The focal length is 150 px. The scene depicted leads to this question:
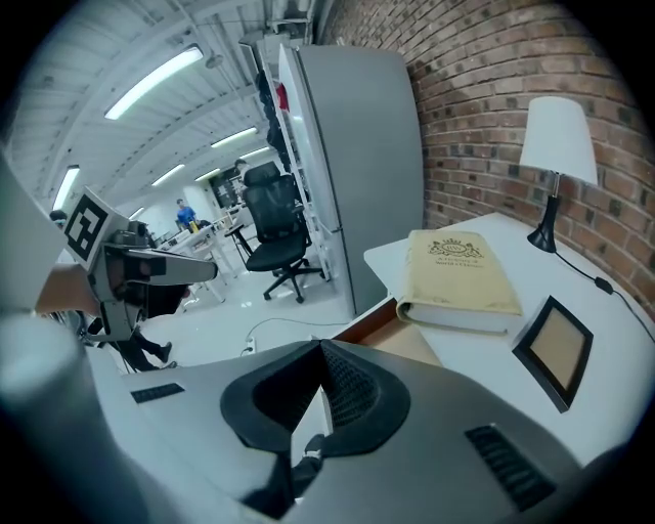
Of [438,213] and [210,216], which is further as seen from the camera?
[210,216]

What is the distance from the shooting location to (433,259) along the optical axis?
22.5cm

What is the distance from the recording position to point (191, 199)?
11.345ft

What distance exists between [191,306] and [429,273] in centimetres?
247.6

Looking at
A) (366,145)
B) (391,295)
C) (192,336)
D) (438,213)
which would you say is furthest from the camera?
(192,336)

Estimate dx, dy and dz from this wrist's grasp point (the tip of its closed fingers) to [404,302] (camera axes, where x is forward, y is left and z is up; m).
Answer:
(0.074, -0.107, 0.004)

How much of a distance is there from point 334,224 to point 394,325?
1.578 ft

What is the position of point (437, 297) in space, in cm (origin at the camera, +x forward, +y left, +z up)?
(16.7, -14.0, -4.2)

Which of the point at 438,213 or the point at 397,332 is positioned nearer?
the point at 397,332

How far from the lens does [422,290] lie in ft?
0.603

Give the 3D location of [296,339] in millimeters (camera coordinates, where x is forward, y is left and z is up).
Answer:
(1038, 209, -544)

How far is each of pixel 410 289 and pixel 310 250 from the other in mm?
1850

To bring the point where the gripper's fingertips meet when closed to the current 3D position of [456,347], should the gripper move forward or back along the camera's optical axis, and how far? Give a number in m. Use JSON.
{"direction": "forward", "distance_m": 0.041}

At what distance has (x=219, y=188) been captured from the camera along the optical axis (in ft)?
11.860

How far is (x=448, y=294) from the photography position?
0.165 m

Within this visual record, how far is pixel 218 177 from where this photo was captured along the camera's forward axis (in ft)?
11.303

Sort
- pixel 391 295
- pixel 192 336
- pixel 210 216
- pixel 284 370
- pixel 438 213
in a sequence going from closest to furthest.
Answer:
1. pixel 284 370
2. pixel 391 295
3. pixel 438 213
4. pixel 192 336
5. pixel 210 216

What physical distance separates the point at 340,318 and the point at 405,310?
0.976m

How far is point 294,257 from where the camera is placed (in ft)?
3.745

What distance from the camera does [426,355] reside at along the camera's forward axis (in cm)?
33.5

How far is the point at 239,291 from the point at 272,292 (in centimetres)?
49.2

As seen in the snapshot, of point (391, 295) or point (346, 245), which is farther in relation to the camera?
point (346, 245)

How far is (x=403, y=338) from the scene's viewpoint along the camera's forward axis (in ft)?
1.330

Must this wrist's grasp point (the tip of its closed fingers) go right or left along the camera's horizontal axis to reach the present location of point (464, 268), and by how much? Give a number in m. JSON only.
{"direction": "right", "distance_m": 0.216}

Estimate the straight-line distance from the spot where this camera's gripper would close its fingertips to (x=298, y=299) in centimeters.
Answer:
125.4

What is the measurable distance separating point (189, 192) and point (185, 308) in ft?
12.128

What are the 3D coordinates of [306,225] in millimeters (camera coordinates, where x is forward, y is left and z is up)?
(1251, 156, 312)
